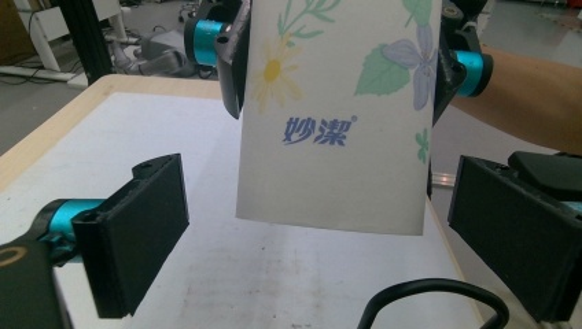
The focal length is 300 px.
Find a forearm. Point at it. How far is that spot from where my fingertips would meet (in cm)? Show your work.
Where the fingertips would meet: at (318, 180), depth ~ 11.2 cm
Forearm: at (527, 103), depth ~ 24.7 cm
Ahead = object depth - fingertip depth = 24.7 - 11.2 = 13.5 cm
Right of the fingertips ~ 18.9 cm
Down from the fingertips ~ -5.7 cm
Distance = sqrt(ahead**2 + right**2 + down**2) = sqrt(13.5**2 + 18.9**2 + (-5.7)**2) = 23.9 cm
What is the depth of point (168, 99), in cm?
53.0
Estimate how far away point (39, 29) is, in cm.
165.5
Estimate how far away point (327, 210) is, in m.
0.091
